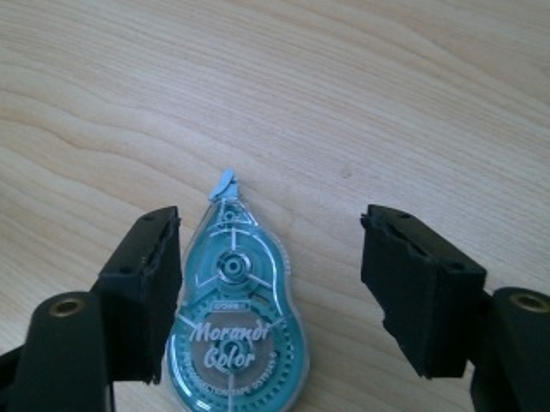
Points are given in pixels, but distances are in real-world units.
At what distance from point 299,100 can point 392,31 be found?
0.059 m

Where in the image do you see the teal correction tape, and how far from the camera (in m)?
(238, 330), 0.126 m

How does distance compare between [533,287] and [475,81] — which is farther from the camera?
[475,81]

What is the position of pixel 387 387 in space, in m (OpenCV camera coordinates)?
(0.040, 0.065, 0.137)

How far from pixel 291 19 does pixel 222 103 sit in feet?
0.194

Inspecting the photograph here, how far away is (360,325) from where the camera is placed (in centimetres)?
14.4

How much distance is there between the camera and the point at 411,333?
0.079 metres

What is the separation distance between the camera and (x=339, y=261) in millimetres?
151

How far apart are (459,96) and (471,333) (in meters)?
0.133

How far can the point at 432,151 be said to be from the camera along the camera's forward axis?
166 mm

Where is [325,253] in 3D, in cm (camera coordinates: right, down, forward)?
(2.0, 1.9, 15.2)

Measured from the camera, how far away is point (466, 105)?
0.569 ft

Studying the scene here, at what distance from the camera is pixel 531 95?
17.4cm

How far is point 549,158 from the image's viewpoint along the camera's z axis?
0.541ft

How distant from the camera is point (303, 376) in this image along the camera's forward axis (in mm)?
128

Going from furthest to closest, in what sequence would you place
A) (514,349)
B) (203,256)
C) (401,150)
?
(401,150) → (203,256) → (514,349)

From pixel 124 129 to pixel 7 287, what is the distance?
0.085 metres

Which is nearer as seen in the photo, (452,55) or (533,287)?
(533,287)
